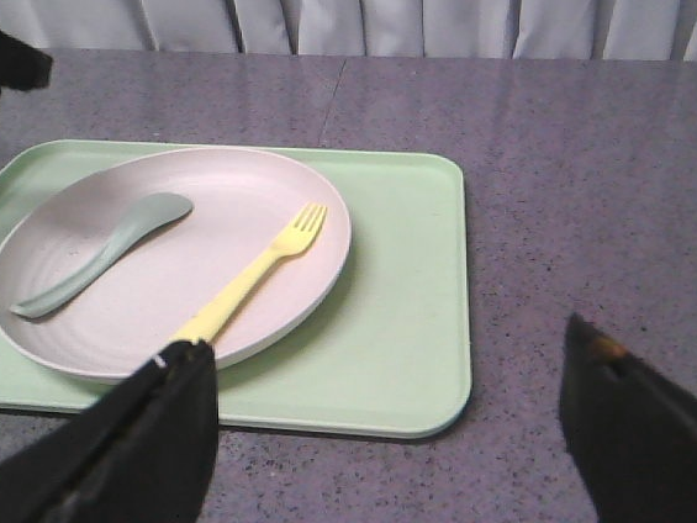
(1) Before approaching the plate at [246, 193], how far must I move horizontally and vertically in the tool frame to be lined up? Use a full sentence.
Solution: To center the plate at [246, 193] on the tool axis, the gripper moves 0.103m left and 0.080m down.
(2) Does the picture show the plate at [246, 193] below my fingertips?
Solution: No.
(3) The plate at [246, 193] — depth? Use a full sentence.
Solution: Relative to the camera, the plate at [246, 193] sits at a depth of 0.470m.
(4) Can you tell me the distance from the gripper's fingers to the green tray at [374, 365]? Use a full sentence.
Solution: The gap from the gripper tips to the green tray at [374, 365] is around 0.235m.
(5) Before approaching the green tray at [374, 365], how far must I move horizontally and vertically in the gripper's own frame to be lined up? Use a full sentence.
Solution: The alignment correction needed for the green tray at [374, 365] in the gripper's own frame is 0.003m left and 0.131m down.
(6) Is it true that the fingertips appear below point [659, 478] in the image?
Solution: No.
